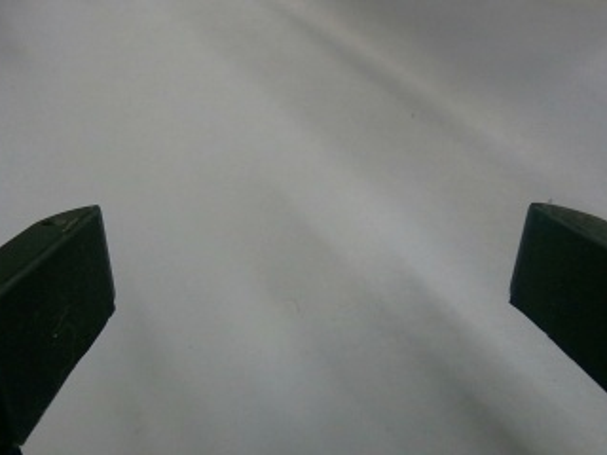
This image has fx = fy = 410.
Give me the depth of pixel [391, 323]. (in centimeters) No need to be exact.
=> Close to 14 cm.
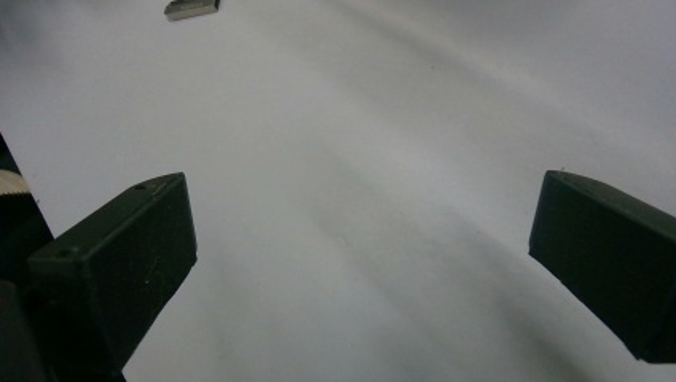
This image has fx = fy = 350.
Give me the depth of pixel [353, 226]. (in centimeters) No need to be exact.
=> Close to 14 cm.
